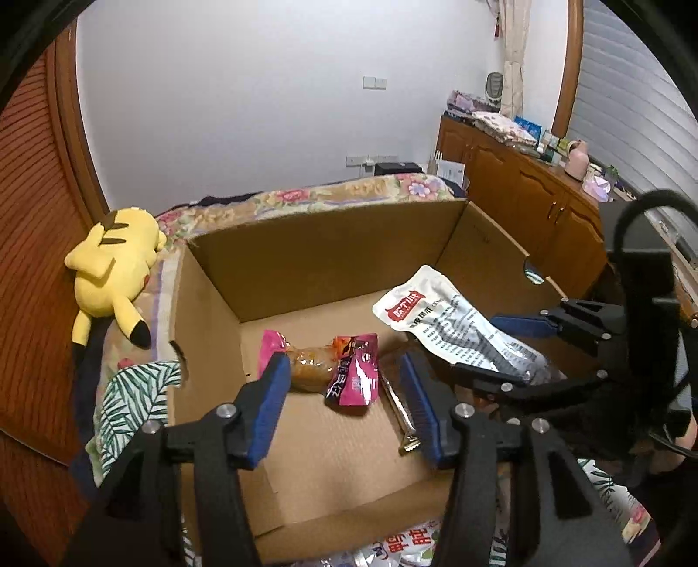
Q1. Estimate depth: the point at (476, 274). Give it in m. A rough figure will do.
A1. 0.29 metres

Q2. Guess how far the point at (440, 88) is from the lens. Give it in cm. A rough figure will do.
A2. 153 centimetres

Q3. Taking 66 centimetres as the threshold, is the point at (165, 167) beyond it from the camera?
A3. yes

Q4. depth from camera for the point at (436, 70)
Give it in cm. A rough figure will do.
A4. 140 centimetres

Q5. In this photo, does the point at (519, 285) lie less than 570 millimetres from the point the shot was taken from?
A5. yes

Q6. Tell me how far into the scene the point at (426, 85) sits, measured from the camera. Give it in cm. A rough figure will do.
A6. 149 centimetres

